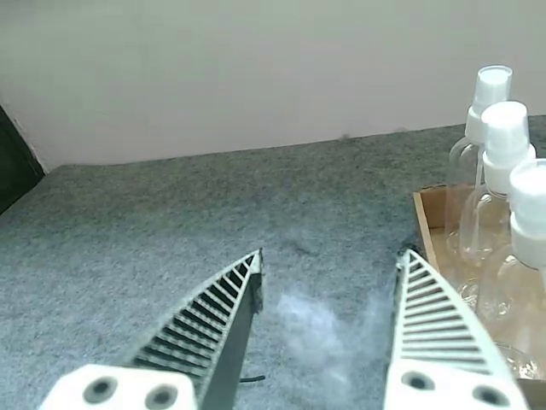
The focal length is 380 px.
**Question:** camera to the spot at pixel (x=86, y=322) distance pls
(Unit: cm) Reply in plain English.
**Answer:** Along the camera's viewing axis, the spot at pixel (x=86, y=322) is 33.0 centimetres out.

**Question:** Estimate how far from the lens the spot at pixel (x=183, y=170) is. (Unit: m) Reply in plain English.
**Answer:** The distance between the lens and the spot at pixel (x=183, y=170) is 0.499 metres.

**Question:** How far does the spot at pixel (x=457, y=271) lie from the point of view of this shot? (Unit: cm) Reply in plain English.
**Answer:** From the lens, the spot at pixel (x=457, y=271) is about 28.7 centimetres away.

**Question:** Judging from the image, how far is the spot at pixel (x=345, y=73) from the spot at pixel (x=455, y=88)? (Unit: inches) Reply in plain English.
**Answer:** The Euclidean distance from the spot at pixel (x=345, y=73) to the spot at pixel (x=455, y=88) measures 4.7 inches.

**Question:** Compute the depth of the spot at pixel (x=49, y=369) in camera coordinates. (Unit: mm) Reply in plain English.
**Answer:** From the viewpoint of this photo, the spot at pixel (x=49, y=369) is 301 millimetres away.

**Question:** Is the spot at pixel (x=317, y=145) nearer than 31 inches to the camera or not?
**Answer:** Yes.

